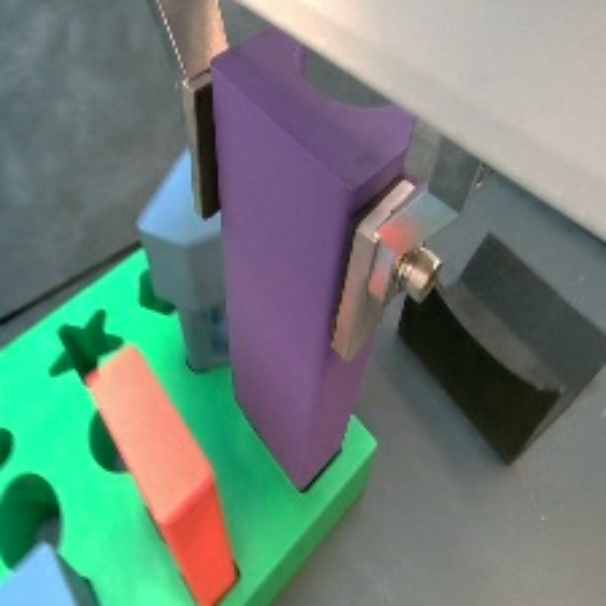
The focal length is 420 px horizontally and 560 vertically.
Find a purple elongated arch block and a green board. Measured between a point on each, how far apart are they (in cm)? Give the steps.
Purple elongated arch block: pixel (294, 162), depth ≈ 12.2 cm
Green board: pixel (20, 440), depth ≈ 28.6 cm
Gap in the image plane ≈ 19.3 cm
Depth gap = 28.6 − 12.2 = 16.4 cm
Total distance = √(gap in the image plane² + depth gap²) = √(19.3² + 16.4²) = 25.3 cm
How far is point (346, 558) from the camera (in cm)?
28.7
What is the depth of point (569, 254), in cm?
41.1
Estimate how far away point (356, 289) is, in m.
0.125
